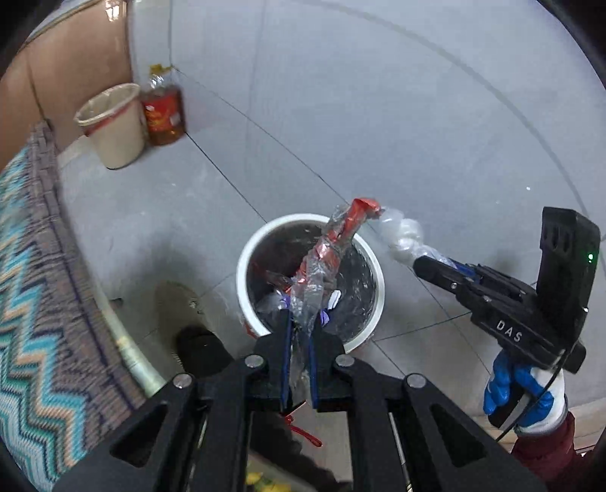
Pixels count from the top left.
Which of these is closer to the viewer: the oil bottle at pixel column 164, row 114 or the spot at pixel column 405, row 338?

spot at pixel column 405, row 338

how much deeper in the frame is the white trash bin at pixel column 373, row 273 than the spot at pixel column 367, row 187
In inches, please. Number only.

2.2

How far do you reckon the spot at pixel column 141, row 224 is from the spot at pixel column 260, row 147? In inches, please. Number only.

18.2

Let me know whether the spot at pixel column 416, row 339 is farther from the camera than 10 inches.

Yes.

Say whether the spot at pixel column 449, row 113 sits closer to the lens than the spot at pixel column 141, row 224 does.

Yes.

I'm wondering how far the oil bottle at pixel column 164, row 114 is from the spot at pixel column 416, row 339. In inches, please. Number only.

43.0

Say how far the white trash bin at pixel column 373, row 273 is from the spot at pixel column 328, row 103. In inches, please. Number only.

11.9

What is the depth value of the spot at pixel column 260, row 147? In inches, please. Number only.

20.1

